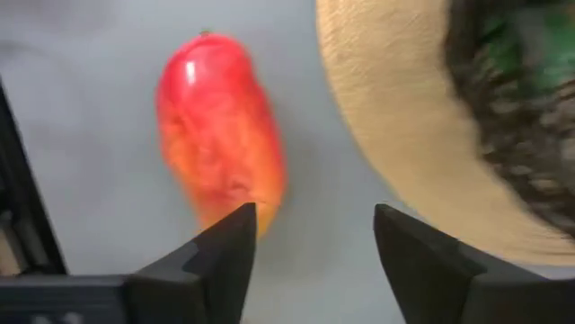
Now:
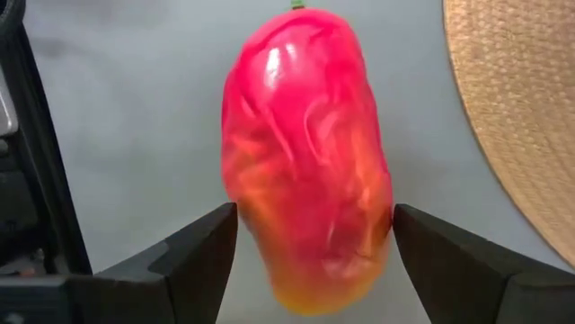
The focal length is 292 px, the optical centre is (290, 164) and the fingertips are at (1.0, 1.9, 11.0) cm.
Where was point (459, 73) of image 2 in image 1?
[330, 72]
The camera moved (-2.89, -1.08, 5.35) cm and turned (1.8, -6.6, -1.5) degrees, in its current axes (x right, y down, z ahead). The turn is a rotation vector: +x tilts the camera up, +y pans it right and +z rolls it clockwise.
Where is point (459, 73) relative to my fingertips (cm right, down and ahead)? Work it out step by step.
Same point in image 1: (330, 72)
Lens distortion: small
With the camera's turn undone = (330, 72) rotated by (-1.8, 6.6, 1.5) degrees = (367, 82)
Parallax in x = 367 − 459 = -92 px
Pixels from centre = 367 − 290 = 77 px
Depth = (focal length × move right − pixels from centre × move ahead) / parallax = (292 × (-2.89) − 77 × 5.35) / (-92) = (-843.88 − 411.95) / (-92) = -1255.83 / (-92) = 13.7 cm
Right of the camera = (x − centre x) × depth / focal length = (459 − 290) × 13.7 / 292 = 7.9 cm
Down from the camera = (y − centre y) × depth / focal length = (73 − 164) × 13.7 / 292 = -4.3 cm
From the fingertips = (right, down, depth) − fingertips = (7.9, -4.3, 13.7) − (1.0, 1.9, 11.0) = (6.9, -6.2, 2.7) cm
Is that point where the fingertips would close? no
